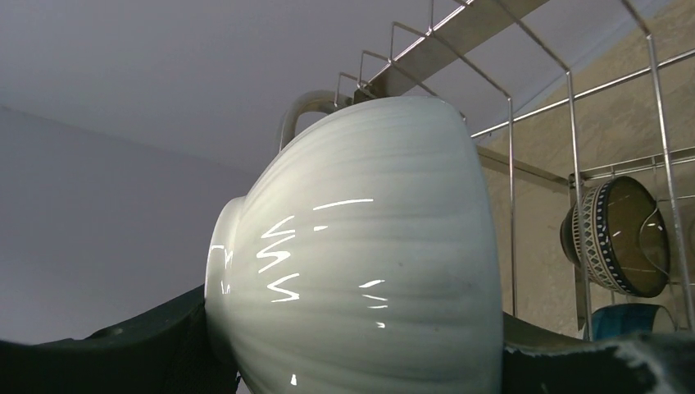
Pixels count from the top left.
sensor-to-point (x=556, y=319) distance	453mm
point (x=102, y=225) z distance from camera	506mm
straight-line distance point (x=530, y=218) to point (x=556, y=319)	142mm
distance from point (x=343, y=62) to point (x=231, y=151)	263mm
